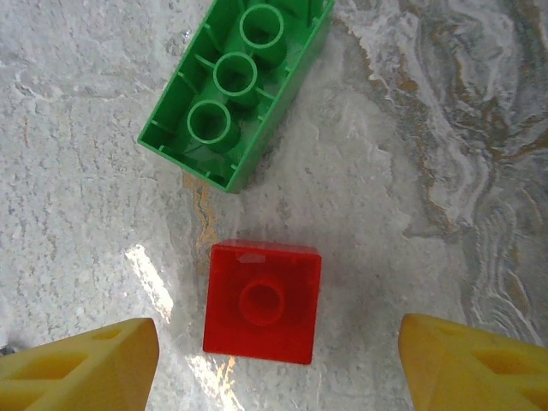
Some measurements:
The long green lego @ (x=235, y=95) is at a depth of 9.8 centimeters.
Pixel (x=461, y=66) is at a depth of 11.5 centimeters.
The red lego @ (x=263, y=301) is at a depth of 9.8 centimeters.
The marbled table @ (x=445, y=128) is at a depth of 11.5 centimeters.
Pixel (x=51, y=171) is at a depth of 12.4 centimeters.
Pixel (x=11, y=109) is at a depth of 12.5 centimeters.
